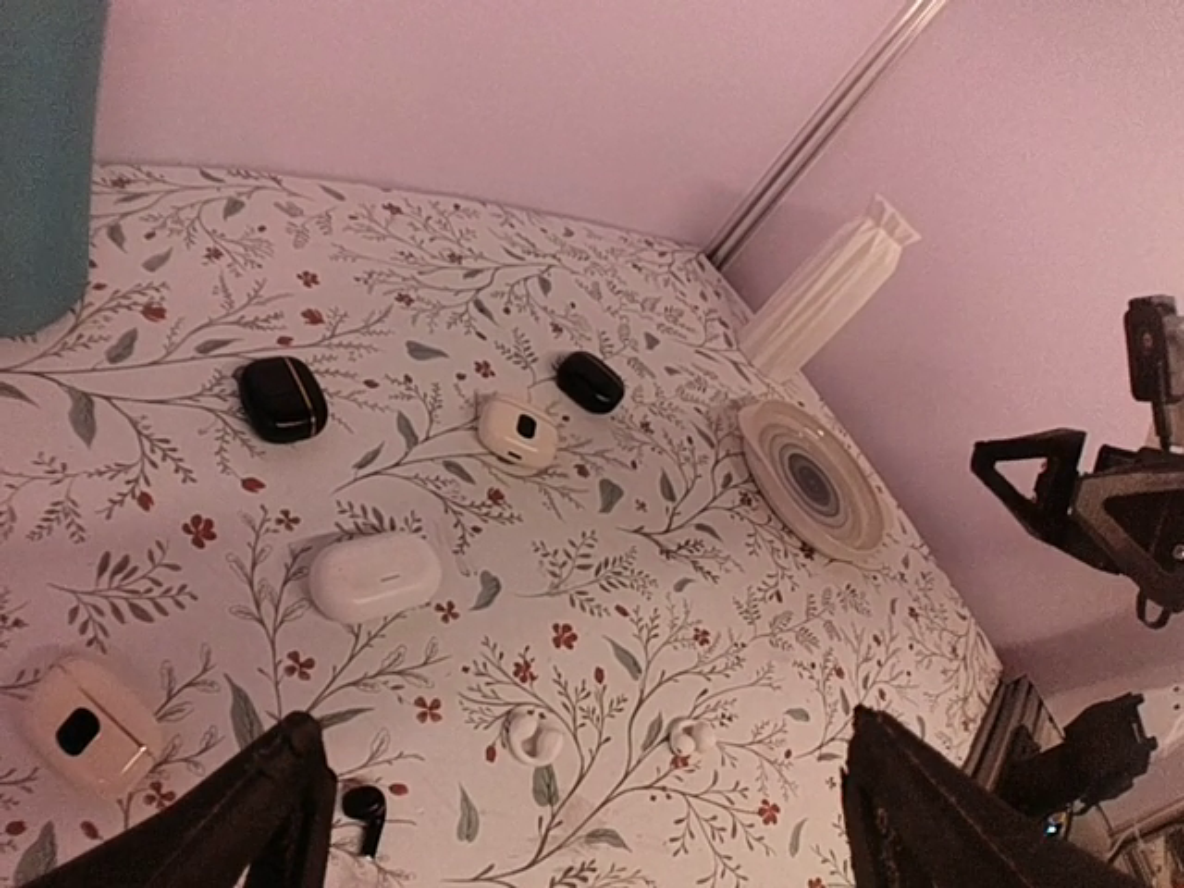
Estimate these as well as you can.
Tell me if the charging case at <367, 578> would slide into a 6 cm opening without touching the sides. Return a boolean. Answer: True
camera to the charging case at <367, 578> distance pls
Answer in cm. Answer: 26.8
